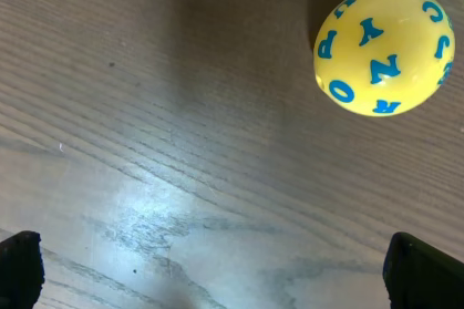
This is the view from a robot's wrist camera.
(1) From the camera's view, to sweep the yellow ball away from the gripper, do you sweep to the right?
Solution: yes
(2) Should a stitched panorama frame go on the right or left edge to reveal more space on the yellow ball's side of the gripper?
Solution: right
